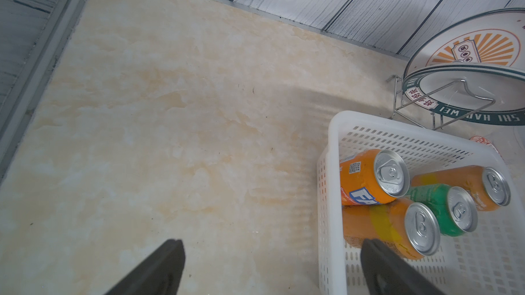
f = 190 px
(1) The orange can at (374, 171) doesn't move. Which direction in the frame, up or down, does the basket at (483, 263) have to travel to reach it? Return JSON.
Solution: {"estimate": "up"}
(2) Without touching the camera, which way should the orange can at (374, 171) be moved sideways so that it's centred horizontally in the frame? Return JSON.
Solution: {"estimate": "left"}
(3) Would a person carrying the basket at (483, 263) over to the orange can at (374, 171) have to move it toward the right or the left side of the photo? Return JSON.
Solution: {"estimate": "left"}
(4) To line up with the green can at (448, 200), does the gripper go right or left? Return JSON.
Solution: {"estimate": "right"}
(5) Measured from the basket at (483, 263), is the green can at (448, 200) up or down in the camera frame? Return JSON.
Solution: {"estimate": "up"}
